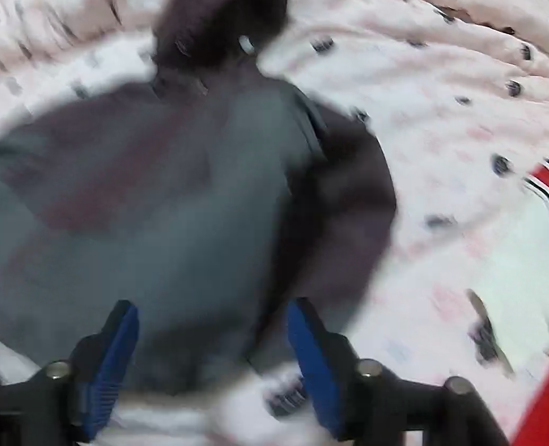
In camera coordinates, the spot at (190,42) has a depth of 342 mm.
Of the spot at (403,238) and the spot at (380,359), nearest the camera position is the spot at (380,359).
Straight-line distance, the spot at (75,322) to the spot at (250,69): 326 mm.
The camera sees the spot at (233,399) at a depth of 196 mm.
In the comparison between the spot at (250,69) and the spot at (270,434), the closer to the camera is the spot at (270,434).
